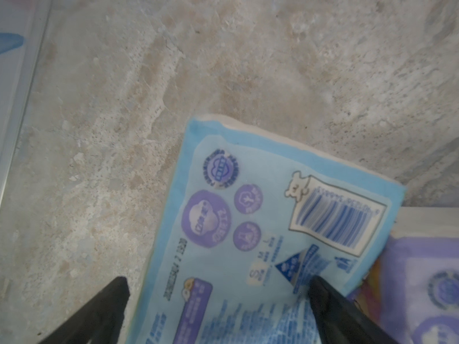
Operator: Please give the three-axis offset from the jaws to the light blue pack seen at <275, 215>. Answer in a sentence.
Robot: In gripper coordinates, the offset from the fingertips to the light blue pack seen at <275, 215> is 2.2 cm to the right, 4.0 cm up and 0.1 cm back.
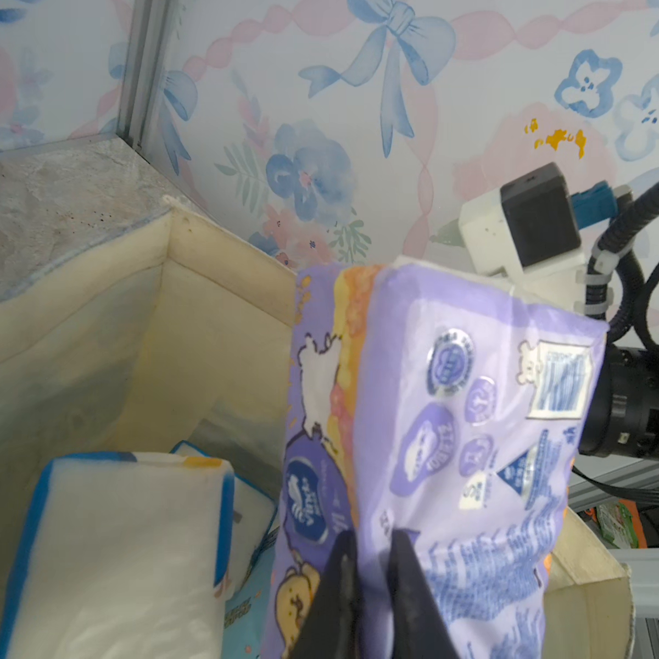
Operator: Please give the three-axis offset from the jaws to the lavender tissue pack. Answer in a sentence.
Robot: In gripper coordinates, the offset from the fingertips to the lavender tissue pack is 1.6 cm to the right, 4.1 cm up and 1.0 cm forward.
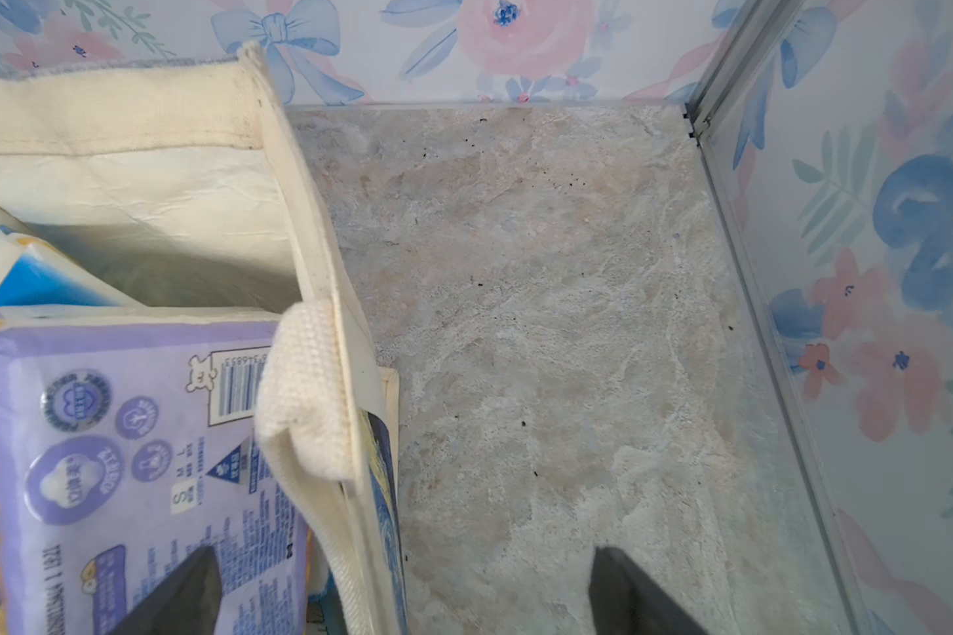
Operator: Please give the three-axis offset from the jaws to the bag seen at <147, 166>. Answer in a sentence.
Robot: In gripper coordinates, the offset from the fingertips to the bag seen at <147, 166> is 10.5 cm to the left, 6.2 cm up and 11.4 cm forward.
